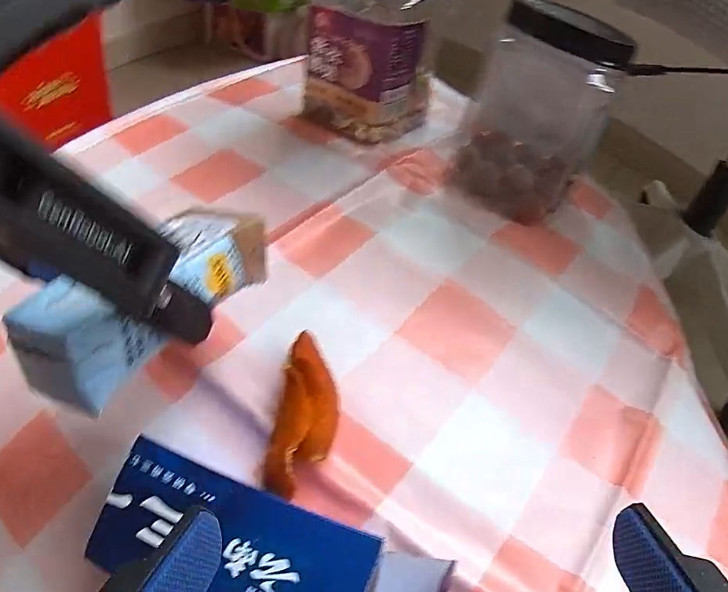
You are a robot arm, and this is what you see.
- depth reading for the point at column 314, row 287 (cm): 28.6
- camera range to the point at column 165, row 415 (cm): 22.2
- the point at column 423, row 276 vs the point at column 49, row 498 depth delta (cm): 11.7
